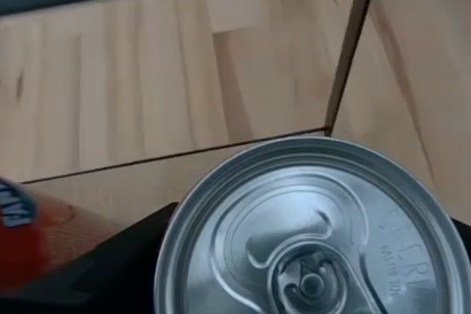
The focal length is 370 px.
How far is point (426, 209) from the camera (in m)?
0.067
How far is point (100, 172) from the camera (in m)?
0.268
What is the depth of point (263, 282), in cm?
6.3
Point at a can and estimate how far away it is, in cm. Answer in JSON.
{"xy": [314, 269], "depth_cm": 6.4}
